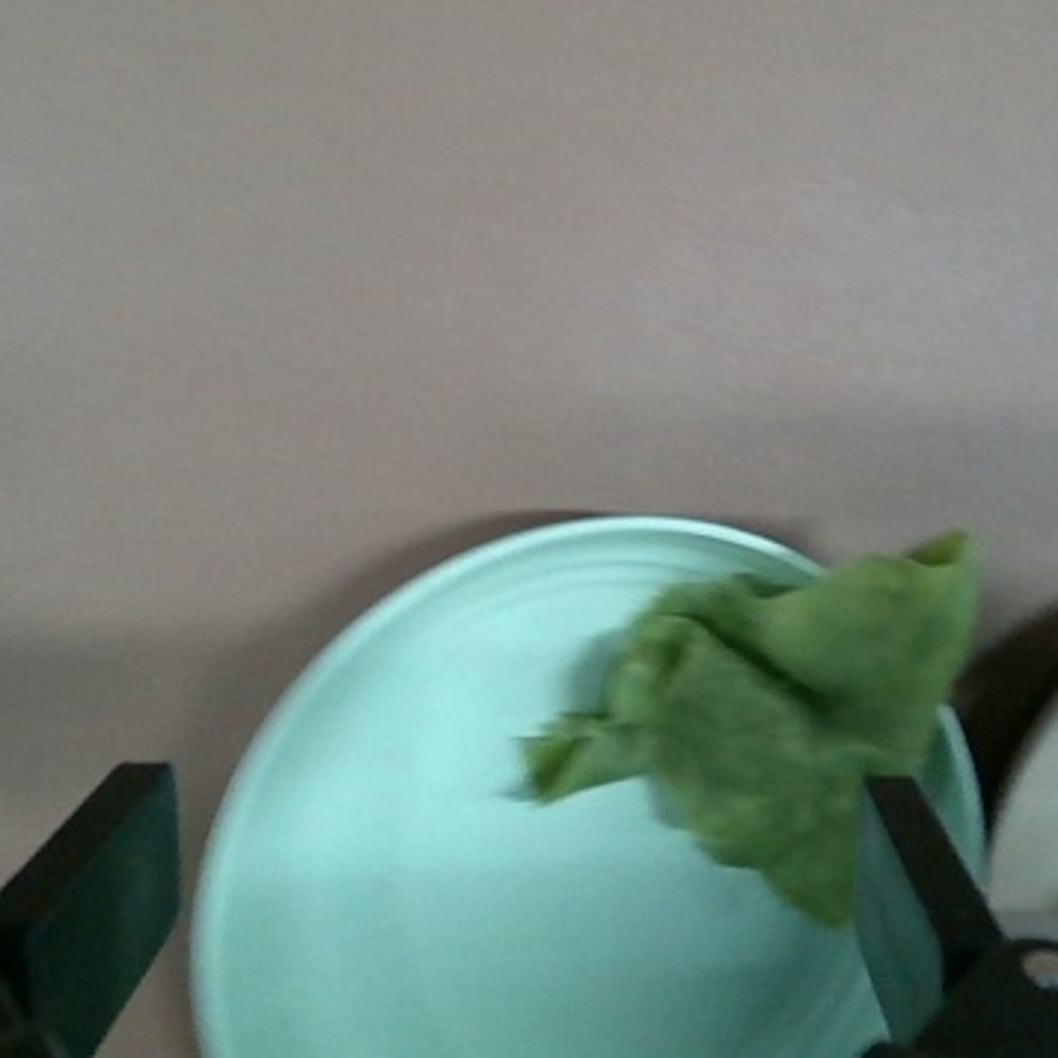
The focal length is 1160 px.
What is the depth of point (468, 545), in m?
0.296
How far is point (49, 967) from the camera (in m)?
0.117
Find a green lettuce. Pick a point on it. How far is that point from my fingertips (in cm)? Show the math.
Where the fingertips would meet: pixel (519, 828), depth ≈ 16.4 cm
Green lettuce: pixel (756, 693), depth ≈ 28.7 cm
Ahead = object depth - fingertip depth = 28.7 - 16.4 = 12.3 cm
Right of the fingertips ≈ 5.1 cm
Down from the fingertips ≈ 1.3 cm
Total distance = sqrt(ahead^2 + right^2 + down^2) = sqrt(12.3^2 + 5.1^2 + 1.3^2) = 13.4 cm
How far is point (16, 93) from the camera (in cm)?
26.6
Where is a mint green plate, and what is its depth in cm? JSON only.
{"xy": [414, 928], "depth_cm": 29.0}
